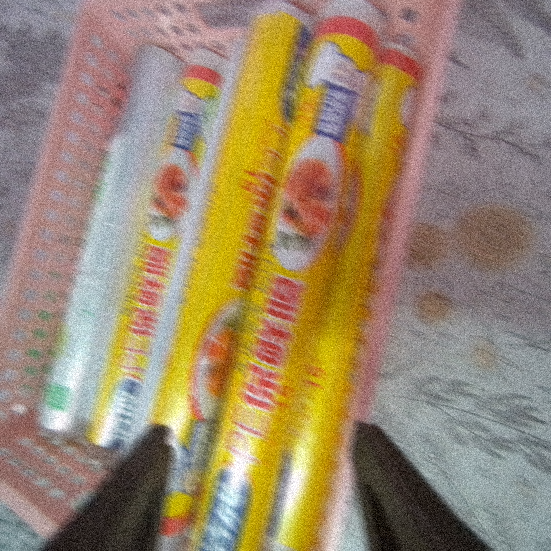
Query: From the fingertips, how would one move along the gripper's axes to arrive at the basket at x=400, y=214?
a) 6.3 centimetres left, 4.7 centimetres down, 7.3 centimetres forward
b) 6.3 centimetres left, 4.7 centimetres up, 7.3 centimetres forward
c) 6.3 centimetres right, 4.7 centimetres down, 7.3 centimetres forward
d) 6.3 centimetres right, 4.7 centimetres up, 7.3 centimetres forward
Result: d)
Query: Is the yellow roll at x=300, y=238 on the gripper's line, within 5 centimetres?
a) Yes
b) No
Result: a)
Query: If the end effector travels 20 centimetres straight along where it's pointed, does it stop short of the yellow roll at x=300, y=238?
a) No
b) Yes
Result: a)
